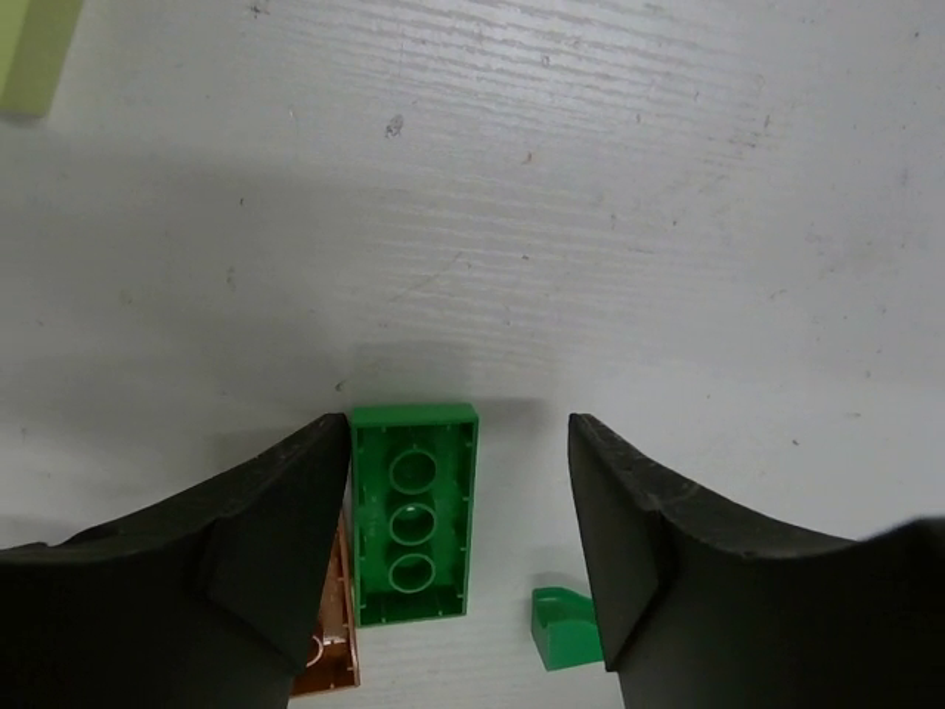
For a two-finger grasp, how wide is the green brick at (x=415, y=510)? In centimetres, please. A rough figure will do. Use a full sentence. The estimated width of the green brick at (x=415, y=510) is 3 cm.
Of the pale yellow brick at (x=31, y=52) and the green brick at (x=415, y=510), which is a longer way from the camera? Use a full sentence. Between the pale yellow brick at (x=31, y=52) and the green brick at (x=415, y=510), the one lying at greater depth is the green brick.
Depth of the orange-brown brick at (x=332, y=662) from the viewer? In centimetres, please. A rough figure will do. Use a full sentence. In camera coordinates, the orange-brown brick at (x=332, y=662) has a depth of 17 cm.
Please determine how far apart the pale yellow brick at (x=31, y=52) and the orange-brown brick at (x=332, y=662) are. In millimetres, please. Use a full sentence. In the real scene, the pale yellow brick at (x=31, y=52) and the orange-brown brick at (x=332, y=662) are separated by 159 mm, point to point.
